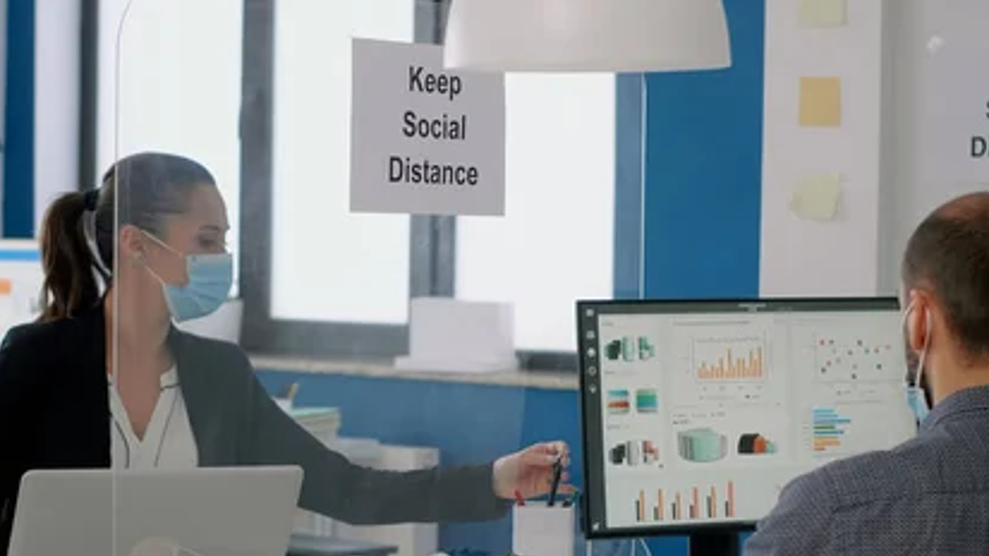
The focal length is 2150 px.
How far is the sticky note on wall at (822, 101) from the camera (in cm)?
387.1
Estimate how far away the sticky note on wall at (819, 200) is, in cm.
386.5
